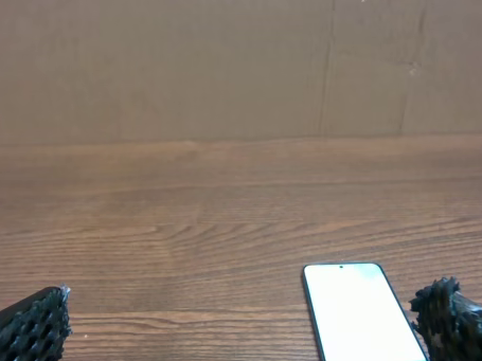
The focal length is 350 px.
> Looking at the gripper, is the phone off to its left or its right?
right
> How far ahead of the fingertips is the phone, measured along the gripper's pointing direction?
~10.8 cm
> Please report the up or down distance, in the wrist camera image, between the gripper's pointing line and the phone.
down 14.9 cm
